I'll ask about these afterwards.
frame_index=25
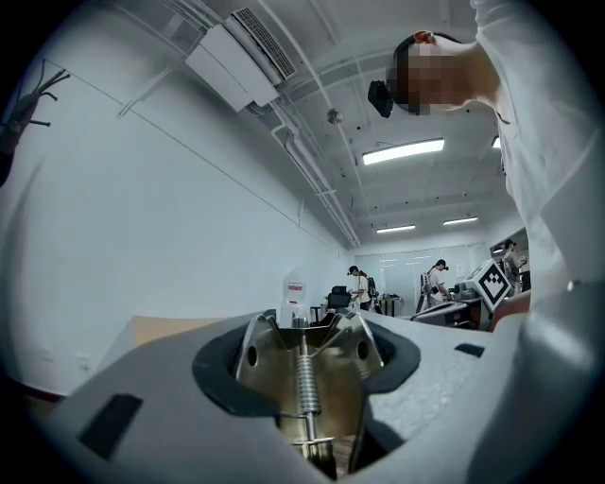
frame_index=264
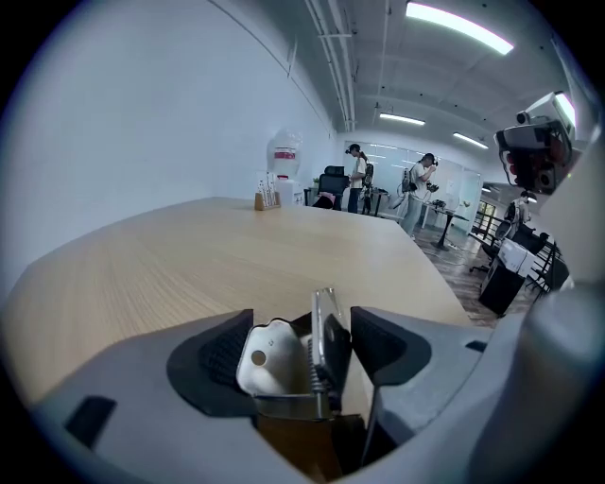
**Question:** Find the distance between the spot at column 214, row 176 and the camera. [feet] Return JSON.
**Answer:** {"value_ft": 2.6}

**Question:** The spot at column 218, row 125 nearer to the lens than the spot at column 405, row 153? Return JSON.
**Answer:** {"value": true}

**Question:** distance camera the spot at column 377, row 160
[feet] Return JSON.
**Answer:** {"value_ft": 13.7}

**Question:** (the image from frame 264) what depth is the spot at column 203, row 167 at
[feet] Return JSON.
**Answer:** {"value_ft": 2.3}

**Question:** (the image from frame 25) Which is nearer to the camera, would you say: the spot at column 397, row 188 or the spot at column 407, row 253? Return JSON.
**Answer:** {"value": "spot at column 397, row 188"}

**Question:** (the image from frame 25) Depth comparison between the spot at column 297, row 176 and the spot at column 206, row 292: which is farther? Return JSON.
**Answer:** {"value": "spot at column 297, row 176"}

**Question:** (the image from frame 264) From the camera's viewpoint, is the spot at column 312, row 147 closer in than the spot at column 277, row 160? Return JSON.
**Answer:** {"value": false}

